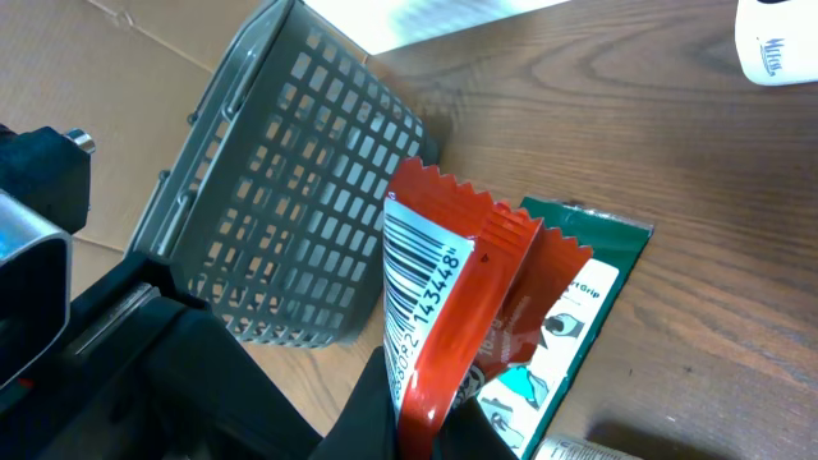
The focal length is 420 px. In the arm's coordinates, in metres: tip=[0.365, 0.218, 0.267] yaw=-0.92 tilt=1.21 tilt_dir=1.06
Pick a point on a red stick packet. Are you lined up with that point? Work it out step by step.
Red stick packet: pixel (481, 267)
Spot straight below the gripper: (404, 380)
Gap right in the picture ~ 0.037 m
Gap up in the picture ~ 0.009 m
Picture right, in the arm's axes = (cos(yaw), sin(yaw)) = (cos(-0.92), sin(-0.92)) = (0.606, -0.796)
Picture up, in the arm's axes = (-sin(yaw), cos(yaw)) = (0.796, 0.606)
Move = gap right * picture right + gap up * picture up = 0.037 * (0.606, -0.796) + 0.009 * (0.796, 0.606) = (0.030, -0.024) m
New position = tip + move = (0.365, 0.218) + (0.030, -0.024) = (0.395, 0.194) m
Distance to move = sqrt(0.030**2 + (-0.024)**2) = 0.038 m
Lined up (within 0.02 m)? 0.038 >= 0.02, so no
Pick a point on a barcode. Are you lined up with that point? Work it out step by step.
Barcode: pixel (427, 251)
Spot straight below the gripper: (404, 380)
Gap right in the picture ~ 0.029 m
Gap up in the picture ~ 0.013 m
Picture right, in the arm's axes = (cos(yaw), sin(yaw)) = (cos(-0.92), sin(-0.92)) = (0.606, -0.796)
Picture up, in the arm's axes = (-sin(yaw), cos(yaw)) = (0.796, 0.606)
Move = gap right * picture right + gap up * picture up = 0.029 * (0.606, -0.796) + 0.013 * (0.796, 0.606) = (0.028, -0.015) m
New position = tip + move = (0.365, 0.218) + (0.028, -0.015) = (0.393, 0.203) m
Distance to move = sqrt(0.028**2 + (-0.015)**2) = 0.032 m
Lined up (within 0.02 m)? 0.032 >= 0.02, so no
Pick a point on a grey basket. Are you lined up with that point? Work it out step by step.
Grey basket: pixel (262, 217)
Spot straight below the gripper: (404, 380)
Gap right in the picture ~ -0.290 m
Gap up in the picture ~ 0.231 m
Picture right, in the arm's axes = (cos(yaw), sin(yaw)) = (cos(-0.92), sin(-0.92)) = (0.606, -0.796)
Picture up, in the arm's axes = (-sin(yaw), cos(yaw)) = (0.796, 0.606)
Move = gap right * picture right + gap up * picture up = -0.290 * (0.606, -0.796) + 0.231 * (0.796, 0.606) = (0.008, 0.371) m
New position = tip + move = (0.365, 0.218) + (0.008, 0.371) = (0.373, 0.589) m
Distance to move = sqrt(0.008**2 + 0.371**2) = 0.371 m
Lined up (within 0.02 m)? 0.371 >= 0.02, so no
